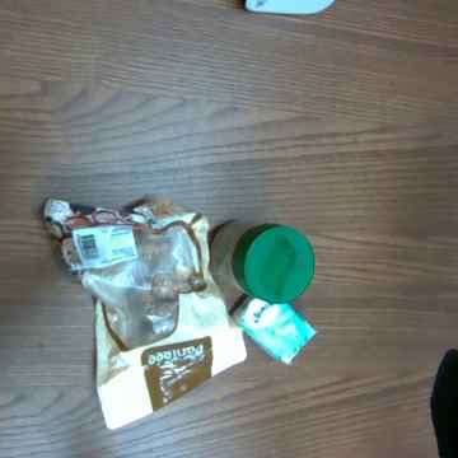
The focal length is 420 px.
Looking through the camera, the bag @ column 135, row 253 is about 35 cm away.
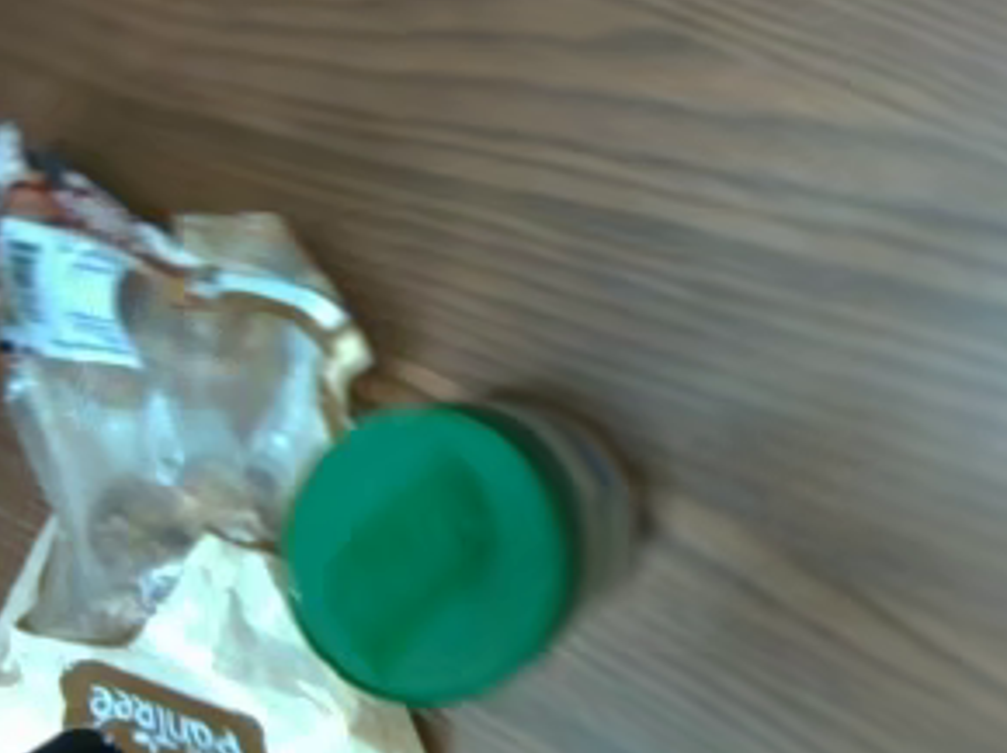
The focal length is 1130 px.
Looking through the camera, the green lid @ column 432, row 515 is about 24 cm away.
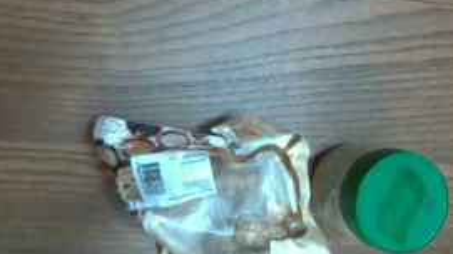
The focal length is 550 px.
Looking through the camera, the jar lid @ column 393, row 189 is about 34 cm away.
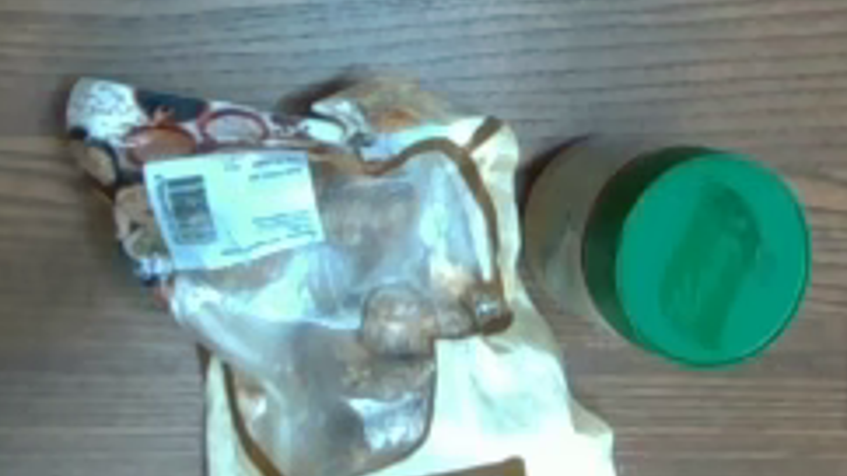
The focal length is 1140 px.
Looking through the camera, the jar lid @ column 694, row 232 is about 34 cm away.
